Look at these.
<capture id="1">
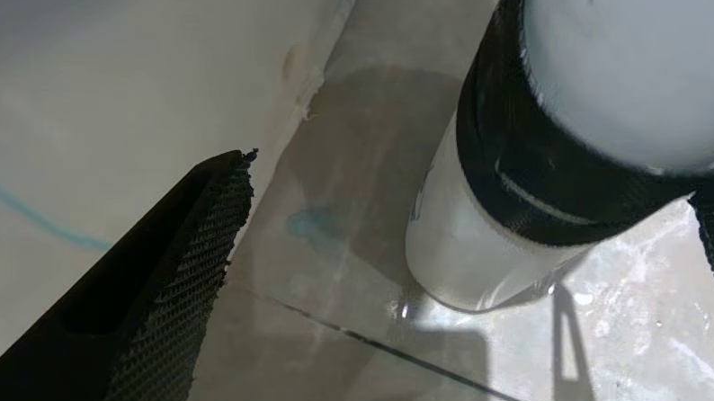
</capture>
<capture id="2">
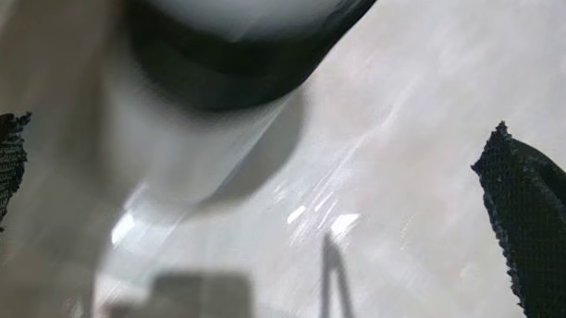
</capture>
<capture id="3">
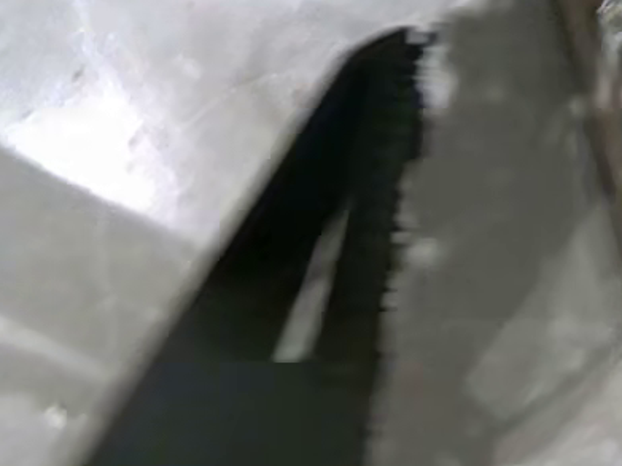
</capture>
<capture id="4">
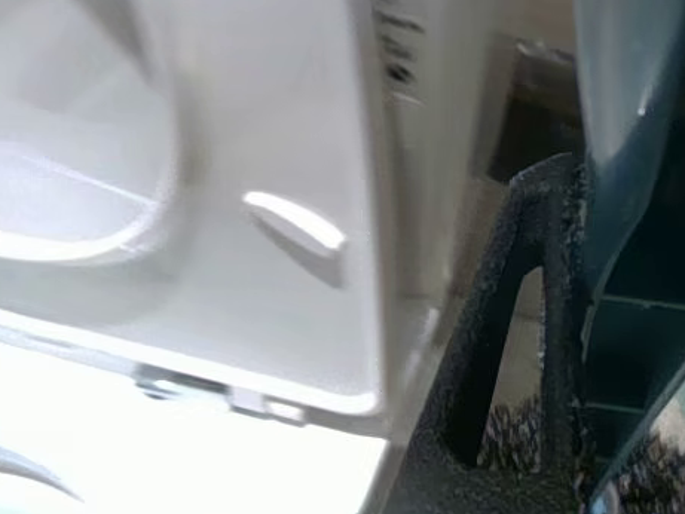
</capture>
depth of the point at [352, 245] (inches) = 16.3
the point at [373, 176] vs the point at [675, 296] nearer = point at [675, 296]
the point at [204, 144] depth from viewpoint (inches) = 15.4
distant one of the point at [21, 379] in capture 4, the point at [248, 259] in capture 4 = point at [21, 379] in capture 4
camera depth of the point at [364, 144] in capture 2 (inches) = 12.4
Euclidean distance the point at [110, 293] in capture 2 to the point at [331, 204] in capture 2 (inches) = 4.6
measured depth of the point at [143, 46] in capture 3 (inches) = 19.2
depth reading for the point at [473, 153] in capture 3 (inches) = 19.8
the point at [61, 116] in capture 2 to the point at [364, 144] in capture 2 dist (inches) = 6.0
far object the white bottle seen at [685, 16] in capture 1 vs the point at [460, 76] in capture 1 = point at [460, 76] in capture 1
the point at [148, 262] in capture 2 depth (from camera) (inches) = 10.6
